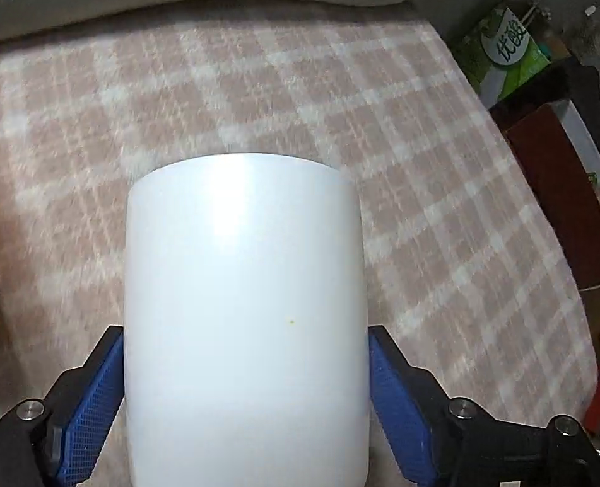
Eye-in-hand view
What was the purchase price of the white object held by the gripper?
The purchase price cannot be determined from the photo.
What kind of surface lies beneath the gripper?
It is a surface covered with soft, pinkish-beige and white checked fabric.
Estimate the camera's range to the white plastic cup located at column 245, row 341.
approx. 0.080m
Work out how far the pink checked blanket located at column 380, row 140 is from the camera's viewpoint.
approx. 0.212m
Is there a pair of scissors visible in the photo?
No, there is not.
